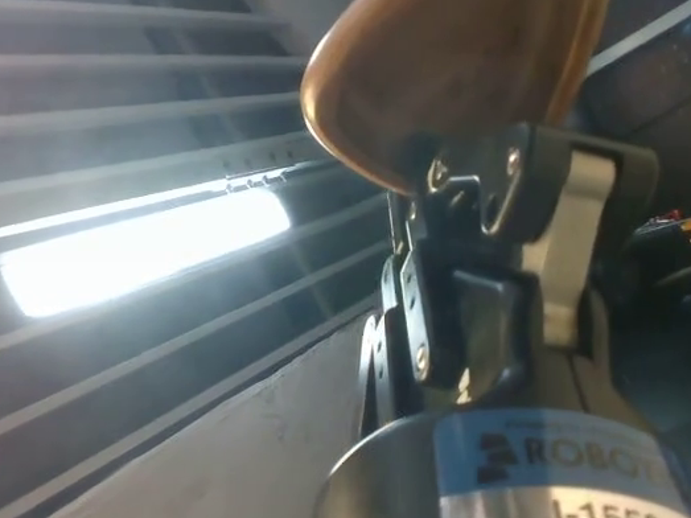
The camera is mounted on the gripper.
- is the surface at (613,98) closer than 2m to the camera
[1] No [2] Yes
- 1
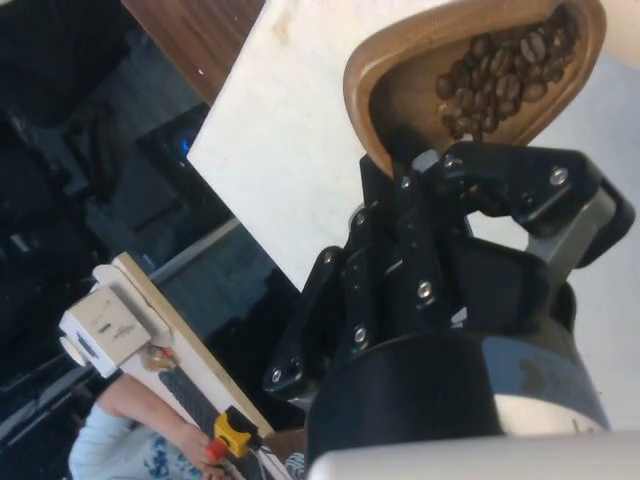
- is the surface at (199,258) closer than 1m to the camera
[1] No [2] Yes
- 1
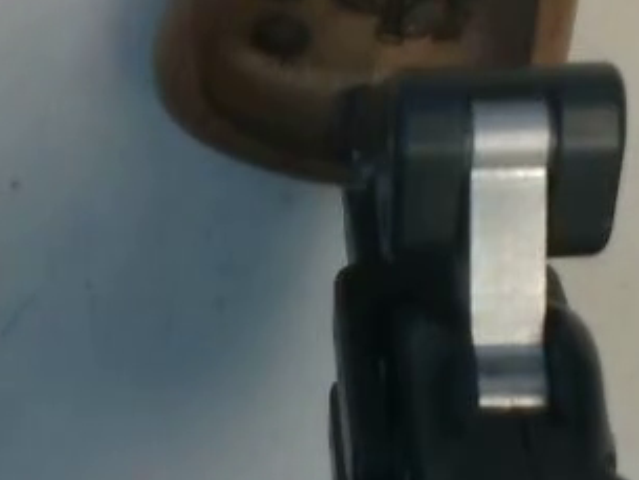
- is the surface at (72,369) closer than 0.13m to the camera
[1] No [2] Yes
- 1
